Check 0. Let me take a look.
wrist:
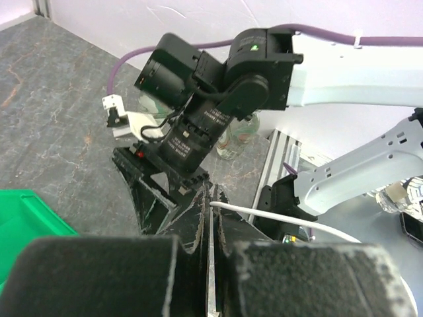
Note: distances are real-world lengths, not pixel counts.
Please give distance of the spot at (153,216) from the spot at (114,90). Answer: It's about 43 cm.
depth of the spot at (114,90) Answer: Its depth is about 62 cm.
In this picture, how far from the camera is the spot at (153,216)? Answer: Looks like 31 cm.
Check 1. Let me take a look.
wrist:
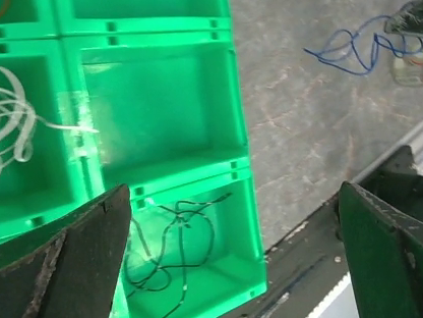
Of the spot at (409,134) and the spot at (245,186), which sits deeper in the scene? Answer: The spot at (409,134) is more distant.
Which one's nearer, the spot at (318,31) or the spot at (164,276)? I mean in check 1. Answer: Going with the spot at (164,276).
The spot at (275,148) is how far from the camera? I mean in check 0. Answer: Estimated at 71 cm.
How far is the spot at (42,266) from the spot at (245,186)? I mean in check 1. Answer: Estimated: 33 cm.
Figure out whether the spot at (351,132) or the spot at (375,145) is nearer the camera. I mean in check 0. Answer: The spot at (375,145), by the look of it.
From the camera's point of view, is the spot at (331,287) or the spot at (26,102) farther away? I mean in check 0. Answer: The spot at (26,102).
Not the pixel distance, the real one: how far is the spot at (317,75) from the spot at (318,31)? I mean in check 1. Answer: Estimated: 6 cm.
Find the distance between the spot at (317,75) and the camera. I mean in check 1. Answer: The spot at (317,75) sits about 52 cm away.
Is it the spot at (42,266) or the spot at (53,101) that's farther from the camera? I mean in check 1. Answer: The spot at (53,101).
